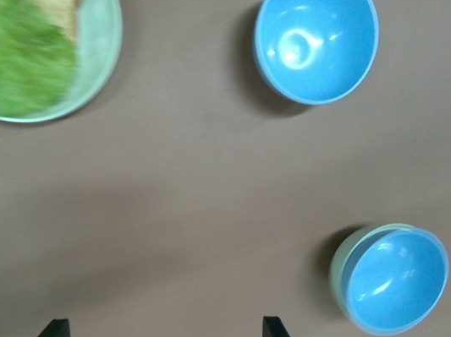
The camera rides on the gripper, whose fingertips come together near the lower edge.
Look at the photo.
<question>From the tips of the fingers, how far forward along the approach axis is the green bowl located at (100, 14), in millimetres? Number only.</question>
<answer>194</answer>
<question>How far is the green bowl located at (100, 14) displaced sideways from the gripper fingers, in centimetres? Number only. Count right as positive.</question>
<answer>-8.2</answer>
